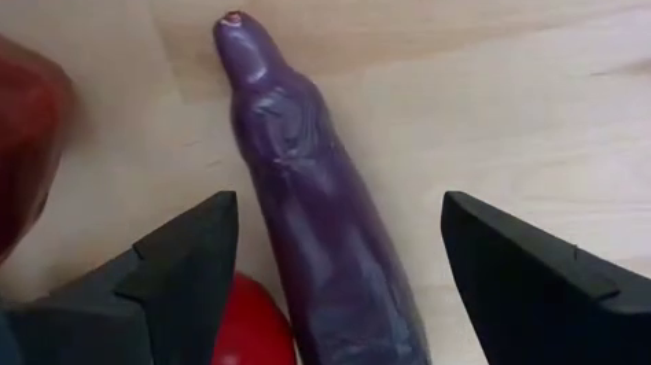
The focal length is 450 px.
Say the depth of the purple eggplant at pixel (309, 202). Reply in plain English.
It's roughly 5 inches from the lens.

